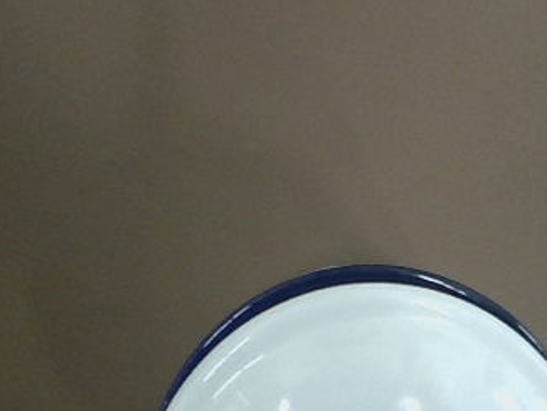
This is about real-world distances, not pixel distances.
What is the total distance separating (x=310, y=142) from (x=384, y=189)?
0.102 ft

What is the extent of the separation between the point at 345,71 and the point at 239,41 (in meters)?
0.039

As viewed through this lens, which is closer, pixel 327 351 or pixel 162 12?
pixel 327 351

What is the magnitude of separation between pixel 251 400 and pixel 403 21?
0.552 feet

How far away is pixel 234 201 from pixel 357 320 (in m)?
0.135

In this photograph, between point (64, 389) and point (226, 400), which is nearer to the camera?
point (226, 400)

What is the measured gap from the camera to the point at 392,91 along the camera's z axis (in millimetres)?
290

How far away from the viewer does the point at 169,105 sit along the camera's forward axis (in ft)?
0.985

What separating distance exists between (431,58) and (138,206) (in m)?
0.116

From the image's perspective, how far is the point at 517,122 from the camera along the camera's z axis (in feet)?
0.931

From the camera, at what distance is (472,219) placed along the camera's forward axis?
0.285m

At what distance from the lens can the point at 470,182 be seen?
0.937 ft

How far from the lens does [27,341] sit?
0.999 ft

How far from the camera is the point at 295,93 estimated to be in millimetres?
295

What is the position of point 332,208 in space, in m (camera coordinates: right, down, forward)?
(0.021, 0.001, 0.292)

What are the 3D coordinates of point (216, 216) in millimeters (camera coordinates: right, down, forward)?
(-20, 4, 297)

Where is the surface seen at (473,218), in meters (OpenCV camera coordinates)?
(0.070, 0.005, 0.285)

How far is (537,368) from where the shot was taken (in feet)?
0.555

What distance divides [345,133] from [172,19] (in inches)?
2.89

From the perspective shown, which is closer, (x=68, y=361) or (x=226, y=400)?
(x=226, y=400)

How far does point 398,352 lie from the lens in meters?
0.166
